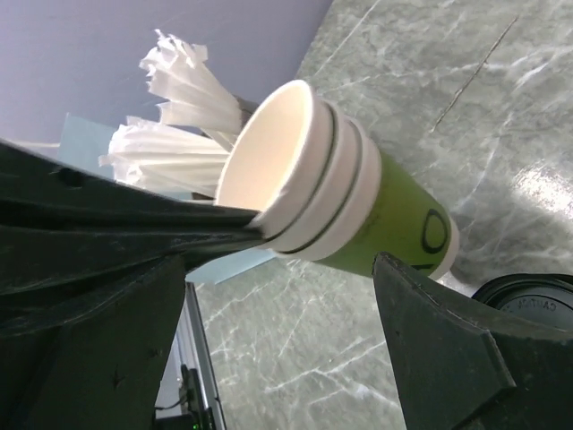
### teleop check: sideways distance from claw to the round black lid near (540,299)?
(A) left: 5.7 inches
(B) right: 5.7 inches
B

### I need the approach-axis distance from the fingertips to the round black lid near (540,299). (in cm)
0.8 centimetres

